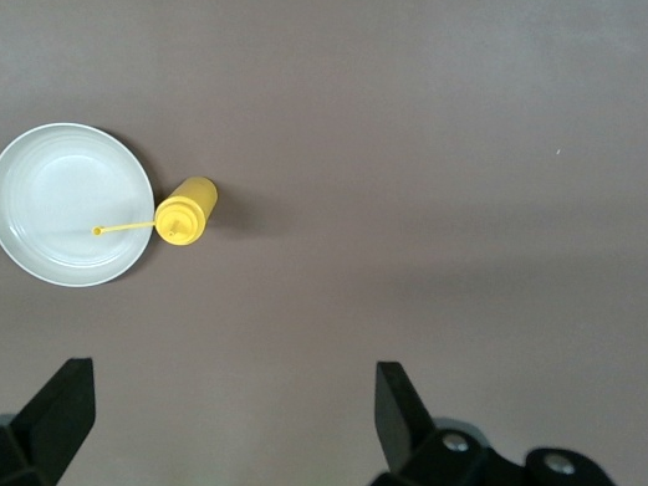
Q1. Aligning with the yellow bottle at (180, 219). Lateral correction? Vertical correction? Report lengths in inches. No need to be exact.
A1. 3 inches to the left, then 0 inches up

